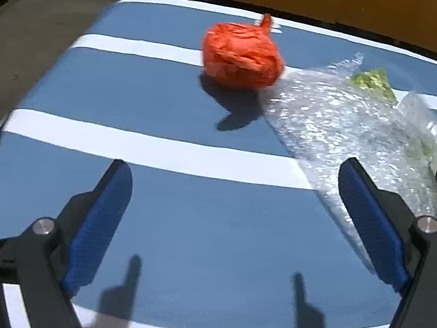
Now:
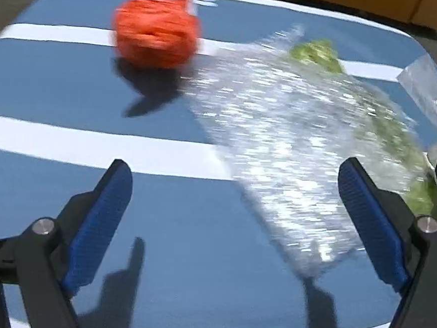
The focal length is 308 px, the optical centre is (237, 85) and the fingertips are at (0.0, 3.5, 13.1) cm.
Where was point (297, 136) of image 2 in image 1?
[365, 151]
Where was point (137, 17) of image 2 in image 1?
[228, 40]
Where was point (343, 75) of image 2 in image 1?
[396, 100]
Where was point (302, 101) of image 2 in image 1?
[368, 121]
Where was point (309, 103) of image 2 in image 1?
[373, 123]
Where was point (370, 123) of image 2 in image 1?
[418, 143]
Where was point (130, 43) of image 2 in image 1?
[224, 64]
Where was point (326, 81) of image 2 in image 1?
[384, 105]
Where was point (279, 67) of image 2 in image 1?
[345, 91]
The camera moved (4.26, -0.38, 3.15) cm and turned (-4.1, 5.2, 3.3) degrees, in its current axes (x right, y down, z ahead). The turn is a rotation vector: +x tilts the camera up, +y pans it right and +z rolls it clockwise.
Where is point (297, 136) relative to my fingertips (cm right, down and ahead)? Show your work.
Same point in image 1: (365, 151)
Lens distortion: too large to triangulate
Depth: about 20.9 cm
Right of the camera: about 4.2 cm
Down from the camera: about 3.6 cm
Offset = (right, down, depth) - fingertips = (4.2, 3.6, 20.9) - (0.0, 3.5, 13.1) = (4.2, 0.1, 7.8) cm
Between the fingers? no
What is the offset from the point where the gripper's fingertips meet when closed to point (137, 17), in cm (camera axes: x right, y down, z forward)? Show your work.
Same point in image 1: (228, 40)
Lens distortion: too large to triangulate
Depth: about 21.9 cm
Right of the camera: about -7.5 cm
Down from the camera: about -5.1 cm
Offset = (right, down, depth) - fingertips = (-7.5, -5.1, 21.9) - (0.0, 3.5, 13.1) = (-7.5, -8.6, 8.8) cm
Between the fingers? no
